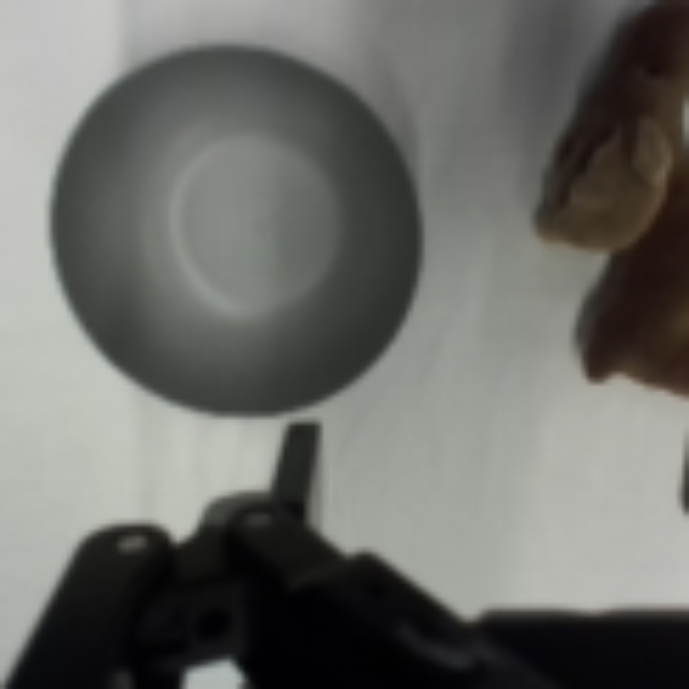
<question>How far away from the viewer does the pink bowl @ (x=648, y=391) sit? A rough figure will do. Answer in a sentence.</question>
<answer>I can't see the pink bowl here.</answer>
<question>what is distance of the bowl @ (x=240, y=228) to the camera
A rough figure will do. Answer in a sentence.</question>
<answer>The depth is 38 cm.</answer>
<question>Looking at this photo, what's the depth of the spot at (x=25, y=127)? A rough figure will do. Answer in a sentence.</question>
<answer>It's 38 cm away.</answer>
